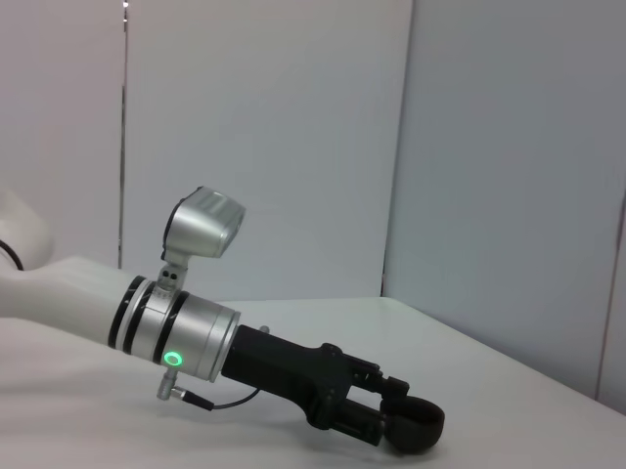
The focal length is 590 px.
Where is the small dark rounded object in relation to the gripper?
At the tips of its fingers
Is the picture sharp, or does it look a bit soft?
The picture looks a bit soft and slightly hazy, though the main shapes are still clear.
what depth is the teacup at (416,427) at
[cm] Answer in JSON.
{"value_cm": 44.4}
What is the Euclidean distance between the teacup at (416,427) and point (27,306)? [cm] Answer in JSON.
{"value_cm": 28.9}
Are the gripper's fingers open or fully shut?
The fingers are at least partly open, with a visible gap between them.
